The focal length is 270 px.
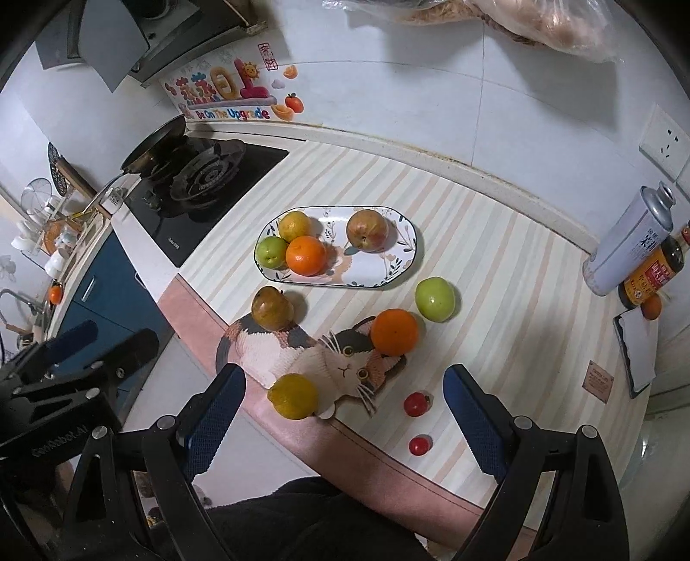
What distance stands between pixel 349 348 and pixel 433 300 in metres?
0.136

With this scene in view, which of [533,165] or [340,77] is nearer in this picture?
[533,165]

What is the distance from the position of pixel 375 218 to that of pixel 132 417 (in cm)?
193.7

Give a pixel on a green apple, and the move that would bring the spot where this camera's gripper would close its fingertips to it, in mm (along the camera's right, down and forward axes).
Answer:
(272, 252), offset (-114, -102, 284)

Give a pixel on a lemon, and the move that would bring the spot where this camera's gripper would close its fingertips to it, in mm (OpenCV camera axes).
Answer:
(293, 396), offset (-62, 90, 179)

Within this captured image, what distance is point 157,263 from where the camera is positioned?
555mm

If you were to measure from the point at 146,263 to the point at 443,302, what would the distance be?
2.306 ft

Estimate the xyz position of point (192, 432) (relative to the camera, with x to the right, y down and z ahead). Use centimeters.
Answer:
(-4.7, 4.3, 6.5)

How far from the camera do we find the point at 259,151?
657mm

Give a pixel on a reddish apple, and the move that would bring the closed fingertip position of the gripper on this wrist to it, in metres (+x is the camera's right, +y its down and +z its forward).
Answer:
(368, 230), offset (0.036, -0.129, 0.256)

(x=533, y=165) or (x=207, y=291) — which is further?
(x=207, y=291)

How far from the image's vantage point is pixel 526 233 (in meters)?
0.398

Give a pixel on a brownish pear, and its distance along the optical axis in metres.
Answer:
(273, 308), 0.367 metres

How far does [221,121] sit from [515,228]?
1015 millimetres

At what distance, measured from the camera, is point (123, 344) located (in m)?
0.104

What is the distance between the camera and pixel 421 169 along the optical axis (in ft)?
1.653

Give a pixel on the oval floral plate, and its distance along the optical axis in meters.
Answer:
(403,263), 0.398 meters

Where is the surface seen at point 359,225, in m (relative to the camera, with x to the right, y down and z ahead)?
(0.024, -0.101, 0.389)

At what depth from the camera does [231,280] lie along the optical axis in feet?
1.563

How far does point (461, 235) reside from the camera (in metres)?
0.422

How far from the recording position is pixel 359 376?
1.183 ft

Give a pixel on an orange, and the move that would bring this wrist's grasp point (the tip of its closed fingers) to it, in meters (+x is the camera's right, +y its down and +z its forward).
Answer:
(306, 255), offset (-0.056, -0.094, 0.269)

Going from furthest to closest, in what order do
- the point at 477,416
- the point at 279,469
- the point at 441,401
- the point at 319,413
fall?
the point at 279,469, the point at 319,413, the point at 441,401, the point at 477,416
